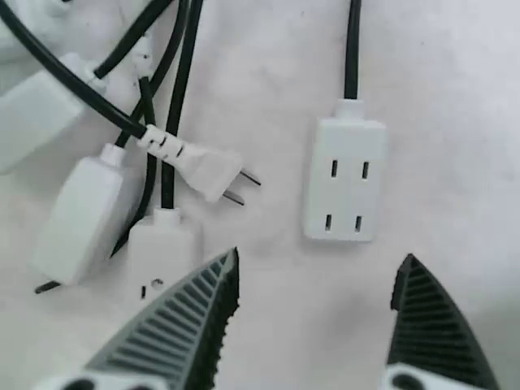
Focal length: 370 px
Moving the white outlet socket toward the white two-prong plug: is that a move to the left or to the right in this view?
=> left
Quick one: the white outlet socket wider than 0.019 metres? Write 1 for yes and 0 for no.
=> 1
